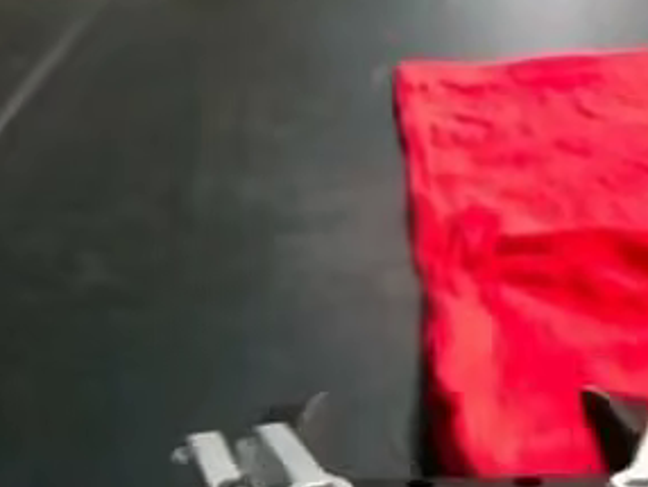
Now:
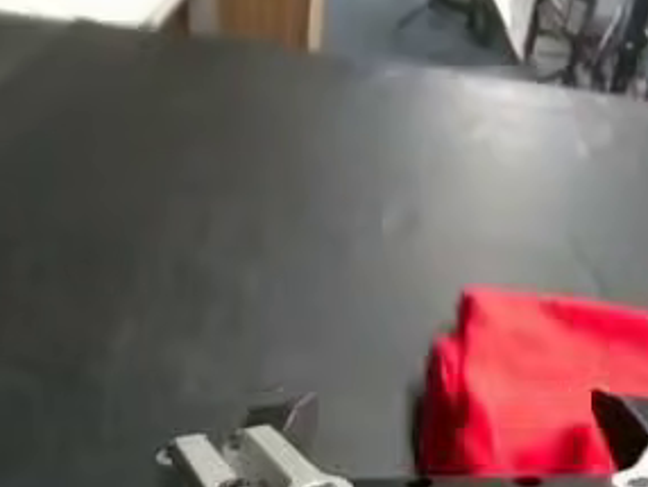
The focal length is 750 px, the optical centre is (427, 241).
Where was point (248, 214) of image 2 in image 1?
[276, 95]
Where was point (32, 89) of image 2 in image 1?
[107, 41]
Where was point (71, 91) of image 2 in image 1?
[135, 37]
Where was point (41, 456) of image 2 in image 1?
[172, 245]
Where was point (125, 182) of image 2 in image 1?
[187, 90]
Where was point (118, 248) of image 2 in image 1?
[192, 131]
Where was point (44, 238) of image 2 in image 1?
[142, 134]
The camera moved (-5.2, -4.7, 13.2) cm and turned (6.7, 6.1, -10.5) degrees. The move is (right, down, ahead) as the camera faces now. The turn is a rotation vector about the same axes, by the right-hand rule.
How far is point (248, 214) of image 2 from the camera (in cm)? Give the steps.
Same point in image 1: (276, 95)
Lens distortion: small
With the camera's turn undone = (276, 95) rotated by (-6.7, -6.1, 10.5) degrees = (216, 149)
Disparity in y = 149 − 214 = -65 px
Pixels from centre = 149 − 241 = -92 px
Depth = (focal length × move down − pixels from centre × move ahead) / disparity = (750 × (-4.7) − (-92) × 13.2) / (-65) = (-3525 − (-1214.4)) / (-65) = -2310.6 / (-65) = 35.5 cm
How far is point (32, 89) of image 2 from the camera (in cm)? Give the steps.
Same point in image 1: (107, 41)
Lens distortion: small
With the camera's turn undone = (107, 41) rotated by (-6.7, -6.1, 10.5) degrees = (55, 62)
Disparity in y = 62 − 89 = -27 px
Pixels from centre = 62 − 241 = -179 px
Depth = (focal length × move down − pixels from centre × move ahead) / disparity = (750 × (-4.7) − (-179) × 13.2) / (-27) = (-3525 − (-2362.8)) / (-27) = -1162.2 / (-27) = 43.0 cm
